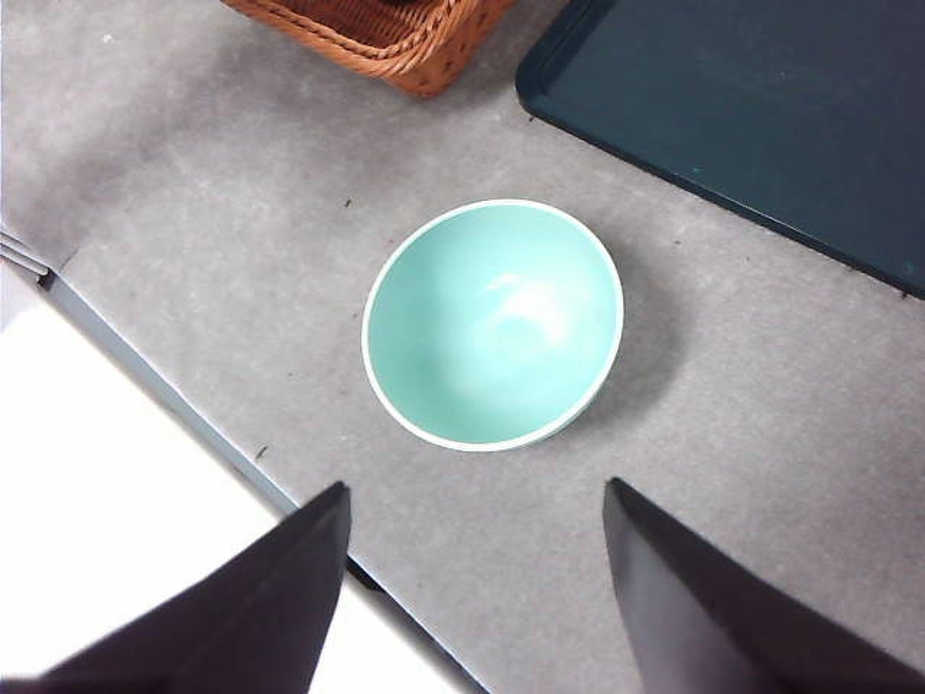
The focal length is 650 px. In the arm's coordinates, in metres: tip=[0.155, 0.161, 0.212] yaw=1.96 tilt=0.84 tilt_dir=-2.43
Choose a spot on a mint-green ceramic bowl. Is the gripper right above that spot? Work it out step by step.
Mint-green ceramic bowl: at (493, 318)
Spot straight below the gripper: (613, 579)
Error right in the image ≈ -0.051 m
Error up in the image ≈ 0.130 m
Image right, in the arm's axes = (cos(yaw), sin(yaw)) = (cos(1.96), sin(1.96)) = (-0.379, 0.925)
Image up, in the arm's axes = (-sin(yaw), cos(yaw)) = (-0.925, -0.379)
Move = error right × image right + error up × image up = -0.051 × (-0.379, 0.925) + 0.130 × (-0.925, -0.379) = (-0.101, -0.096) m
Goal = tip + move = (0.155, 0.161) + (-0.101, -0.096) = (0.054, 0.065) m
Distance to move = √((-0.101)² + (-0.096)²) = 0.139 m
Lined up (within 0.02 m)? 0.139 ≥ 0.02, so no
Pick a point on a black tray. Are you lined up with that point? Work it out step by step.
Black tray: at (778, 109)
Spot straight below the gripper: (613, 579)
Error right in the image ≈ 0.103 m
Error up in the image ≈ 0.229 m
Image right, in the arm's axes = (cos(yaw), sin(yaw)) = (cos(1.96), sin(1.96)) = (-0.379, 0.925)
Image up, in the arm's axes = (-sin(yaw), cos(yaw)) = (-0.925, -0.379)
Move = error right × image right + error up × image up = 0.103 × (-0.379, 0.925) + 0.229 × (-0.925, -0.379) = (-0.251, 0.008) m
Goal = tip + move = (0.155, 0.161) + (-0.251, 0.008) = (-0.096, 0.169) m
Distance to move = √((-0.251)² + 0.008²) = 0.251 m
Lined up (within 0.02 m)? 0.251 ≥ 0.02, so no
